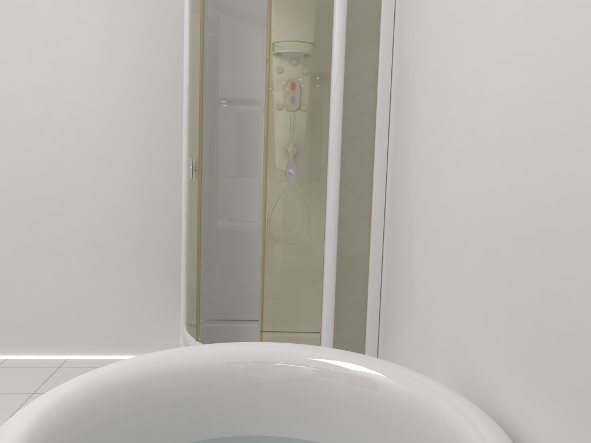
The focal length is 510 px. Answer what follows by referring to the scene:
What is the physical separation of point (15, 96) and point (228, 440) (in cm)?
239

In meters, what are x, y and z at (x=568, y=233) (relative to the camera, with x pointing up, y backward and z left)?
(-0.02, -0.91, -0.48)

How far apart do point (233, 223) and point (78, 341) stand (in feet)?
3.72

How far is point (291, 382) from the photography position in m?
1.33

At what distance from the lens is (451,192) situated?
1.45m

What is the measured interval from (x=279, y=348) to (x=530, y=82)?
876mm

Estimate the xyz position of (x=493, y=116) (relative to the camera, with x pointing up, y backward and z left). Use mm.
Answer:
(246, -1202, -464)

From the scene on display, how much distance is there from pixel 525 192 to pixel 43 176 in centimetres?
262

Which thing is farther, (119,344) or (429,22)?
(119,344)

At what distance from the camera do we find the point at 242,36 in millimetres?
2857

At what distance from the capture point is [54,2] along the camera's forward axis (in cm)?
278

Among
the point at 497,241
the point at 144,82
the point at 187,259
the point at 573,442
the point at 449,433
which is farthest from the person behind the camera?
the point at 144,82

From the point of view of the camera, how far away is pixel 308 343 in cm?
216

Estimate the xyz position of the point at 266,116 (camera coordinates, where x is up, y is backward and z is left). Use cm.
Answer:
(43, -208, 12)

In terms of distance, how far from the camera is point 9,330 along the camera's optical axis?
116 inches

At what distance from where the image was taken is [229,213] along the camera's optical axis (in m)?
2.95

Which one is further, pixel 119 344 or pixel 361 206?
pixel 119 344

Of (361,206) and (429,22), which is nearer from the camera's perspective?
(429,22)

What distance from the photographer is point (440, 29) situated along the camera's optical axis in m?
1.56

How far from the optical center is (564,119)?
925 mm

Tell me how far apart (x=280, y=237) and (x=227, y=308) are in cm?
105

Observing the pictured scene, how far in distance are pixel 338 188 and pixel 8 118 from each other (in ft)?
6.41

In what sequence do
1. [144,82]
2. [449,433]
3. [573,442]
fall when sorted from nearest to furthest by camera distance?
[573,442] → [449,433] → [144,82]
